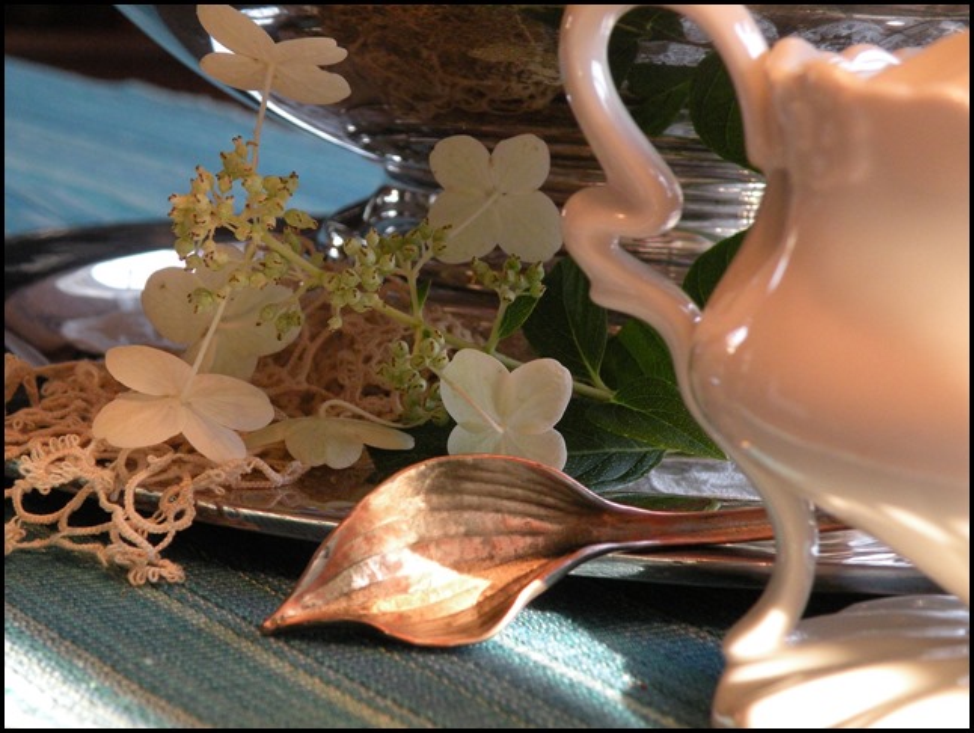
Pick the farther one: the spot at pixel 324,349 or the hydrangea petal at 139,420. spot at pixel 324,349
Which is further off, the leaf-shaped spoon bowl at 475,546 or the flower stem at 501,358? flower stem
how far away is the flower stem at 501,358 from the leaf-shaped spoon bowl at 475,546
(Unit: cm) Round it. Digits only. 8
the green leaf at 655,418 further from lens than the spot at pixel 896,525 Yes
